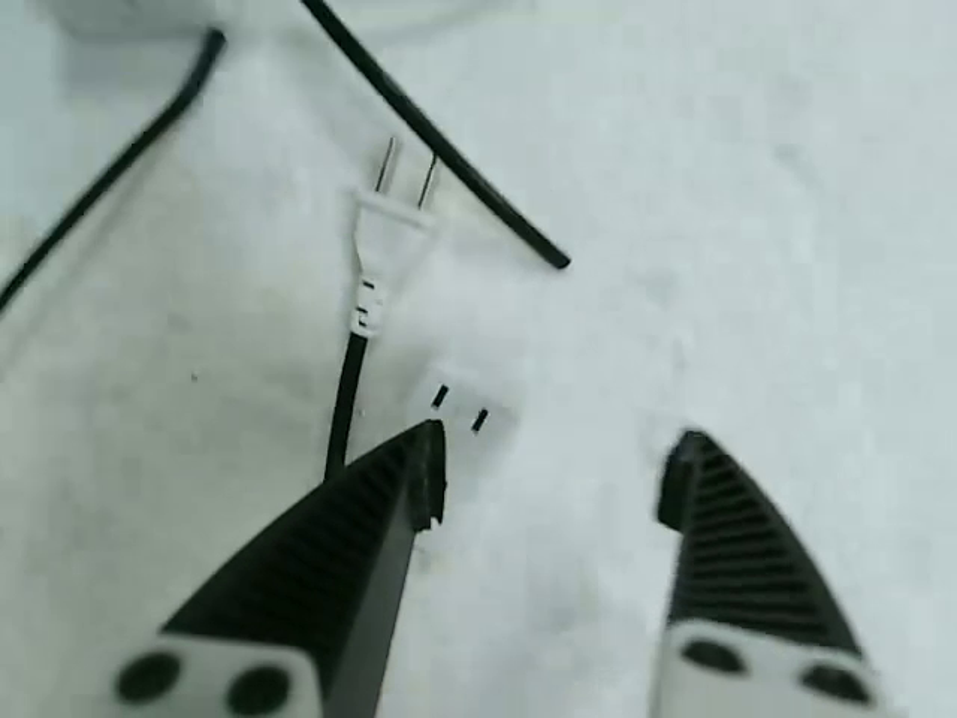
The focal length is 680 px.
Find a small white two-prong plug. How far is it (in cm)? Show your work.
Position in the image: (394, 231)
Edge pixels: (354, 236), (429, 240)
Size in the image = sqrt((429 - 354)**2 + (240 - 236)**2) = 75 px
True size ~ 2.0 cm
Depth = focal length * true size / size in the image = 680 * 2.0 / 75 = 18.1 cm
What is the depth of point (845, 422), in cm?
17.4
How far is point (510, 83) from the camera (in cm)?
18.0
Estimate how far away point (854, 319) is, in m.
0.172
